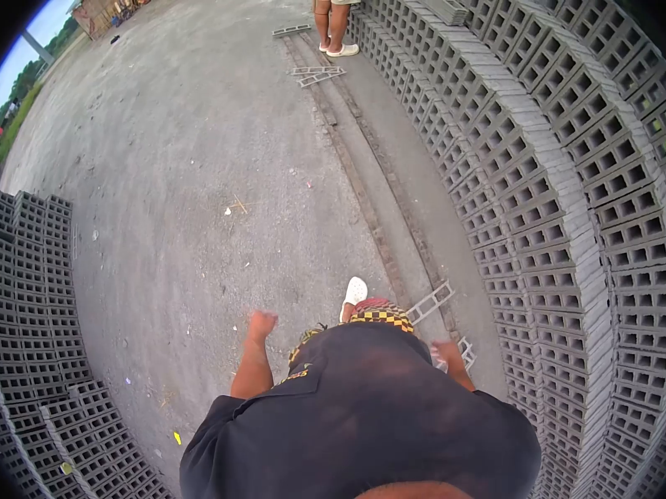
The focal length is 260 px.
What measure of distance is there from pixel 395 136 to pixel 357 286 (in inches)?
40.26

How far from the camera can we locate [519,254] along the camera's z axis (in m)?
0.979

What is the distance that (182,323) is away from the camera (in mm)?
1377

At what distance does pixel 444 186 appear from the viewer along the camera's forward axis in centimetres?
145.7

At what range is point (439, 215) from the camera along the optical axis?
1.444 meters

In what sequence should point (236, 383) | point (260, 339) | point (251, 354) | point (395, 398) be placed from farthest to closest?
point (260, 339)
point (251, 354)
point (236, 383)
point (395, 398)

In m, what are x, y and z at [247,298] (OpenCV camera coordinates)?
(-0.497, 0.278, 1.401)

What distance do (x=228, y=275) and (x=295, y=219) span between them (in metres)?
0.517

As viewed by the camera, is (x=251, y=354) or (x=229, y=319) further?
(x=229, y=319)

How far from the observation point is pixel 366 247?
4.638 feet

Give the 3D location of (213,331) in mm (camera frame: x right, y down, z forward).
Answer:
(-725, 488, 1369)

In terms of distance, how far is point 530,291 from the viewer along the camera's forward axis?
93.9cm

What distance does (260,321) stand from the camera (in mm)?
633

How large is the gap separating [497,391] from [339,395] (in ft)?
5.363

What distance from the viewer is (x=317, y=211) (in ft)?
4.830

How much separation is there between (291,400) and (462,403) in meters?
0.169

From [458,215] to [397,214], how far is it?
38.7 centimetres

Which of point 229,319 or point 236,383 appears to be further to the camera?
point 229,319

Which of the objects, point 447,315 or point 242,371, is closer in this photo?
point 242,371

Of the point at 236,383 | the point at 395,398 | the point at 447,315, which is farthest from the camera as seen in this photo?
the point at 447,315

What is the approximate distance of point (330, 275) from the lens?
1396mm

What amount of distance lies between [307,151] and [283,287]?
850 mm

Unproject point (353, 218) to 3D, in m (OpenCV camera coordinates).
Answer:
(0.115, -0.176, 1.446)
